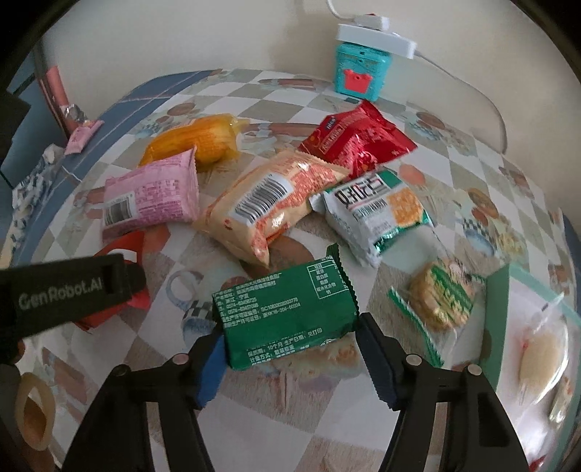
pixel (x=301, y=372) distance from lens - 5 inches
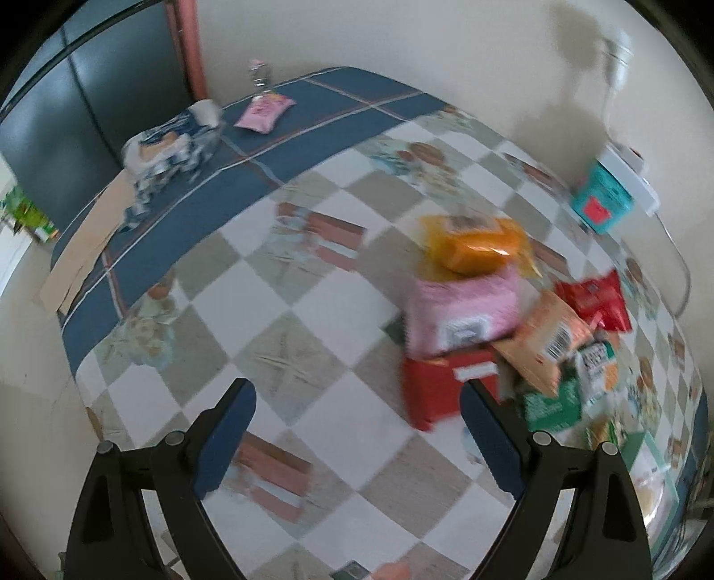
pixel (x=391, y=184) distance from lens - 11 inches
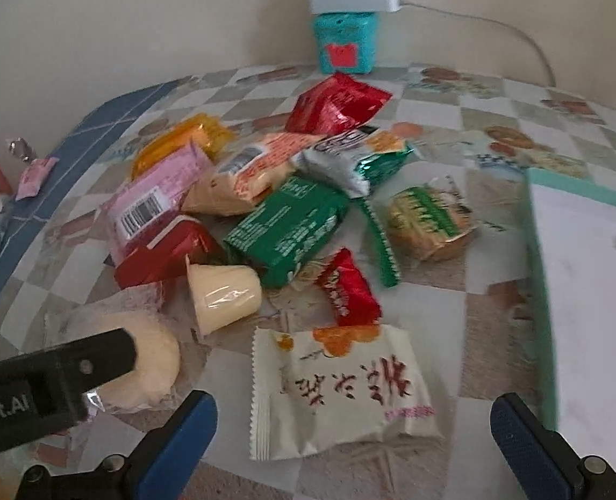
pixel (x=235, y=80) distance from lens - 18 inches
